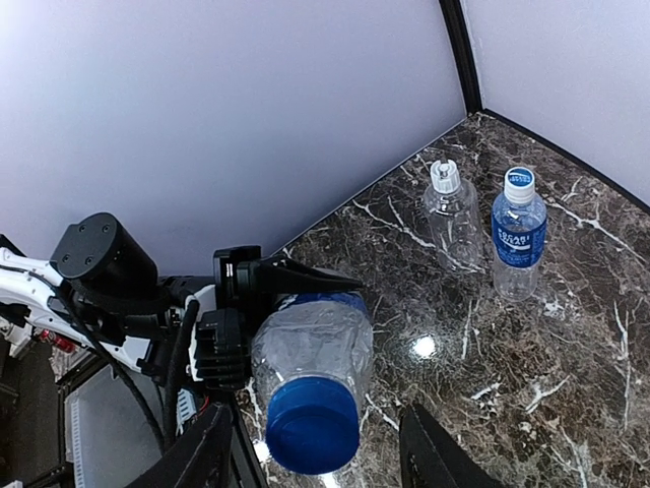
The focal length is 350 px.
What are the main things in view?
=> Clear plastic bottles, a robotic arm with a black gripper, a dark marbled tabletop, pale panels and black cables.
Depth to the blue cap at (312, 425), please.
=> ~95 millimetres.
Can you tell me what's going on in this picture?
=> A robotic gripper is holding a clear bottle with a blue cap by a dark marbled surface, where two more clear bottles are standing.
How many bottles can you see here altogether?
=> There are three bottles.
